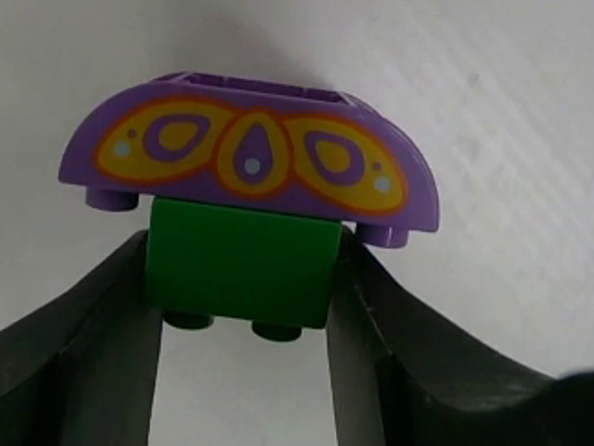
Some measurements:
Along its longest axis, how long is the green brick located at (x=256, y=265)? (Unit: centimeters) Answer in a sentence. The physical length of the green brick located at (x=256, y=265) comes to roughly 3.0cm.
